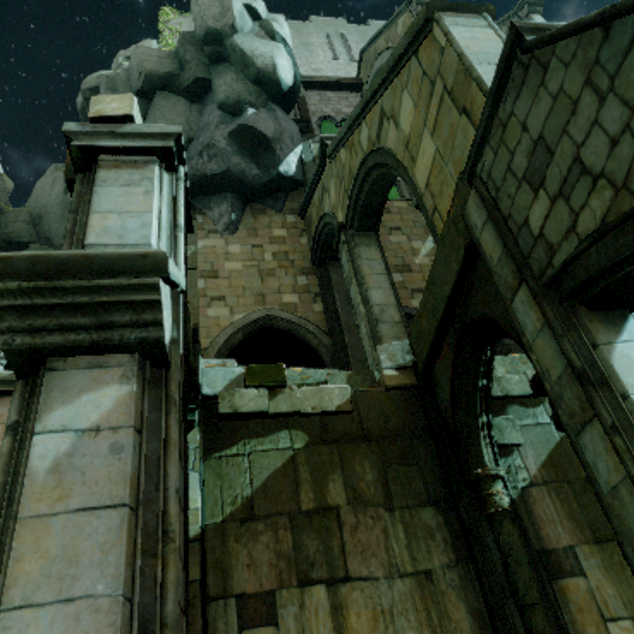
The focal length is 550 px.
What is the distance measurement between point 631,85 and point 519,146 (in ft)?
4.90

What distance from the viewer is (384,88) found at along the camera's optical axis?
9410 mm

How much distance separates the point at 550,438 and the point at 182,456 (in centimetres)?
620

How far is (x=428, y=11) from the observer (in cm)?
727

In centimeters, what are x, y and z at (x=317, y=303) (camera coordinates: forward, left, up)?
(1688, -3, 37)

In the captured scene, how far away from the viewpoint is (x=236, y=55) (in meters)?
20.9

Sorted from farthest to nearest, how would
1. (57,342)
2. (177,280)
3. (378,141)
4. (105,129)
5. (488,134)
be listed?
1. (378,141)
2. (488,134)
3. (105,129)
4. (177,280)
5. (57,342)

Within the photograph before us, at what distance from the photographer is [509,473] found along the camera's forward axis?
7446mm

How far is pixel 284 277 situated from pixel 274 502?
36.8 feet

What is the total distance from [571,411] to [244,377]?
4741mm

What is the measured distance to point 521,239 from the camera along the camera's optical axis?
526 centimetres

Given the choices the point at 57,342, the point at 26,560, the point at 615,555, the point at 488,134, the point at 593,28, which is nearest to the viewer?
the point at 26,560

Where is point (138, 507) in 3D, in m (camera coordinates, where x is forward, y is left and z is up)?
(2.58, 0.84, -0.91)

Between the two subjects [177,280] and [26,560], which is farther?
[177,280]

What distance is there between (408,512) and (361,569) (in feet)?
3.23

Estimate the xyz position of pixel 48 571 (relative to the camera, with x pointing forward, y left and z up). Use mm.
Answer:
(2295, 1126, -1076)

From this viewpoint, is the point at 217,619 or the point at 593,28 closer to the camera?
the point at 593,28

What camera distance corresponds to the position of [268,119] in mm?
20440

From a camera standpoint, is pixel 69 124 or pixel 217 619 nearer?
pixel 69 124

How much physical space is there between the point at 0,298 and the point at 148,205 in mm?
1710

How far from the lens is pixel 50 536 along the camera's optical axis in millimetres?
2393

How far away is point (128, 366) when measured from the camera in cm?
306

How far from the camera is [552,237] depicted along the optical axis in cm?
476
